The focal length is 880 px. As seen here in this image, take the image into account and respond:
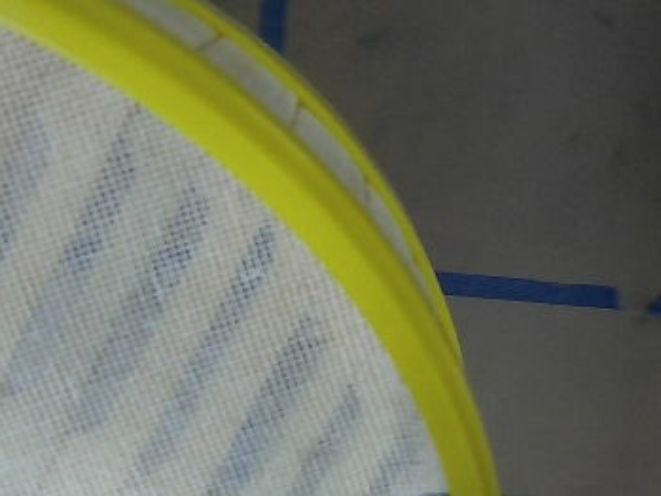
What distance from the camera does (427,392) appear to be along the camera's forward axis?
0.407ft

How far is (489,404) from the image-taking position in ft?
1.233

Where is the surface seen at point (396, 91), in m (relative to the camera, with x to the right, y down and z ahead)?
(0.026, -0.062, 0.344)

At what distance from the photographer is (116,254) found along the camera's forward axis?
15.1 centimetres

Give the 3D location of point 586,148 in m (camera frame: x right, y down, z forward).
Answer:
(0.104, -0.041, 0.349)

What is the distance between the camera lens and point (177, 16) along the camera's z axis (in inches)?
4.73

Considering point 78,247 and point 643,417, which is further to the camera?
point 643,417

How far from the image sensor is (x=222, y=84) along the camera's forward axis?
0.366 feet

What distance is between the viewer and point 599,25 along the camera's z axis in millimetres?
337

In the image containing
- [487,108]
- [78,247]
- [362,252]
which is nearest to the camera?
[362,252]

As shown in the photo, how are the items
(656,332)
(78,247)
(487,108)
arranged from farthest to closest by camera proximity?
1. (656,332)
2. (487,108)
3. (78,247)

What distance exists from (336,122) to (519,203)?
0.232 meters

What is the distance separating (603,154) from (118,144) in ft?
0.831

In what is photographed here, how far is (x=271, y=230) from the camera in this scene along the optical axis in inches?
5.78

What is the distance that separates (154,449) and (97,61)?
0.265 feet

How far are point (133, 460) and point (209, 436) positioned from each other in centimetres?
1.5

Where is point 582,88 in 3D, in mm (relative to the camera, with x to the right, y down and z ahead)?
(101, -64, 343)

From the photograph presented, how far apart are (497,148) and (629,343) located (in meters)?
0.105

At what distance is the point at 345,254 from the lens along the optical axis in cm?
11.5

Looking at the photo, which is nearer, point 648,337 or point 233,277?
point 233,277

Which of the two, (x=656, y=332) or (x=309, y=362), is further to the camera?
(x=656, y=332)

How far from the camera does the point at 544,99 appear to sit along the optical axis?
0.344m

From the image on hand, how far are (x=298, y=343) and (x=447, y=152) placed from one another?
21.0 cm
